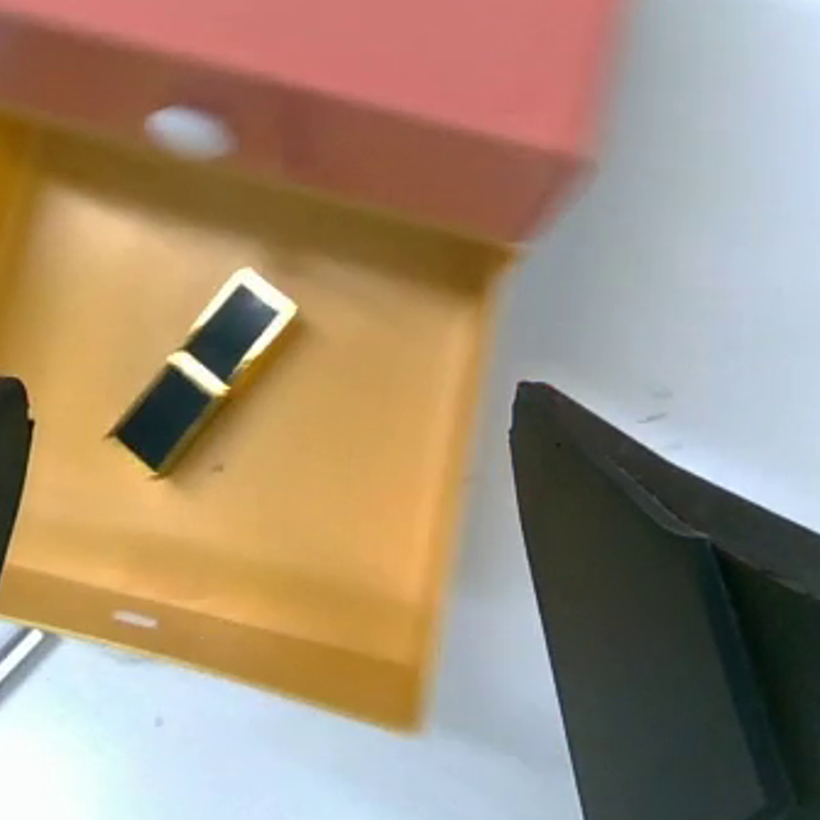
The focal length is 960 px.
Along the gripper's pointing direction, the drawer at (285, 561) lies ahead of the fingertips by 2.3 inches.
